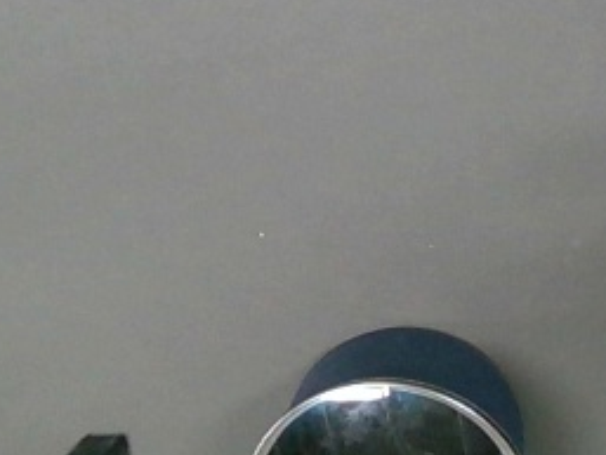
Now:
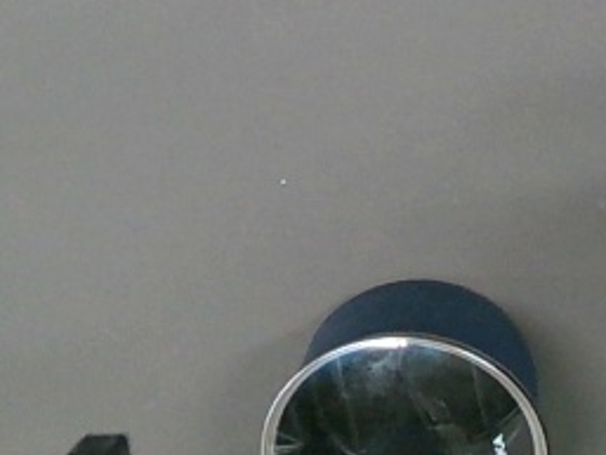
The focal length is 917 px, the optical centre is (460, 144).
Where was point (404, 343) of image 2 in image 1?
[383, 388]
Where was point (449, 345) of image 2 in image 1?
[429, 390]
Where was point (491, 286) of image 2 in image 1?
[471, 330]
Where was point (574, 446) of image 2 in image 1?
out of view
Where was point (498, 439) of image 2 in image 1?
out of view
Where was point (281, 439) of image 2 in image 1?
out of view
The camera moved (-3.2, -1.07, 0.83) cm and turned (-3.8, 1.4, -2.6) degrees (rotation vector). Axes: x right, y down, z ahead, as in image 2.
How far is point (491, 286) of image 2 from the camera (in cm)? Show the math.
In image 1: (471, 330)
Lens distortion: small
Without the rotation = (471, 330) rotated by (3.8, -1.4, 2.6) degrees = (442, 267)
Shift in x = 442 − 491 = -49 px
Pixels from centre = 442 − 460 = -18 px
Depth = (focal length × move right − pixels from centre × move ahead) / shift = (917 × (-3.2) − (-18) × 0.83) / (-49) = (-2934.4 − (-14.94)) / (-49) = -2919.46 / (-49) = 59.6 cm
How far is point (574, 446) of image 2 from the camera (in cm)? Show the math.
In image 1: out of view, so can't triangulate
Estimated depth ≈ 63.0 cm
